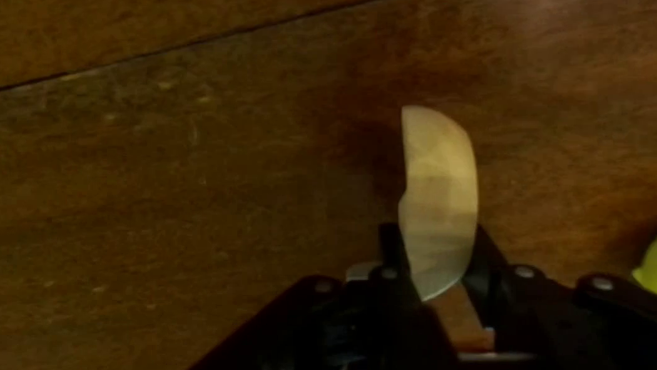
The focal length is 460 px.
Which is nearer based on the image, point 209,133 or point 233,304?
point 209,133

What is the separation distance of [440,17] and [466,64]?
0.79 inches

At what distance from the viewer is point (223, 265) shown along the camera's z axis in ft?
0.707

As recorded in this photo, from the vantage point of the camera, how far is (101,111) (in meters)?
0.186

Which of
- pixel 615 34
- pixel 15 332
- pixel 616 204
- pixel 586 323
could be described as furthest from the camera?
pixel 15 332

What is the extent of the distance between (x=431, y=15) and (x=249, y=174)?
0.095 metres

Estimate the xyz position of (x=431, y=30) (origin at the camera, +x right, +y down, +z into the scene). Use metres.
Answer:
(0.038, -0.057, 0.169)

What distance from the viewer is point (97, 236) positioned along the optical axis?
0.211 m

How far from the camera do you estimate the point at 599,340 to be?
0.090 meters

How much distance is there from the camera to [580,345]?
88 millimetres

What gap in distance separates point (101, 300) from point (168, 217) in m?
0.061

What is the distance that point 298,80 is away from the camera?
17.8 cm

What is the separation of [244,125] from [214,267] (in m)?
0.071

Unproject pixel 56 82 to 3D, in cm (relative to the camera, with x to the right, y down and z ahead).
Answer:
(-10.4, -3.9, 18.2)

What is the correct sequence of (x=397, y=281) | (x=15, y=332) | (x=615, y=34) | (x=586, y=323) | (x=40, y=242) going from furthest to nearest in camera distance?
(x=15, y=332) > (x=40, y=242) > (x=615, y=34) > (x=397, y=281) > (x=586, y=323)

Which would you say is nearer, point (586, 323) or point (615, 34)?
point (586, 323)

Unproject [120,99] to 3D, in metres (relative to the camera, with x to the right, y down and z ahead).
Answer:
(-0.081, -0.033, 0.184)

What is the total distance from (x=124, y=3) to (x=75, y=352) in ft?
0.581

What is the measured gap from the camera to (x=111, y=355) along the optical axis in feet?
0.794

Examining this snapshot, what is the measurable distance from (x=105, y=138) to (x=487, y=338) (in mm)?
199

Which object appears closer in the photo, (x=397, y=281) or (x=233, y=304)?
(x=397, y=281)

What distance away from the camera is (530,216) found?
198mm

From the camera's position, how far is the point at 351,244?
0.681 feet
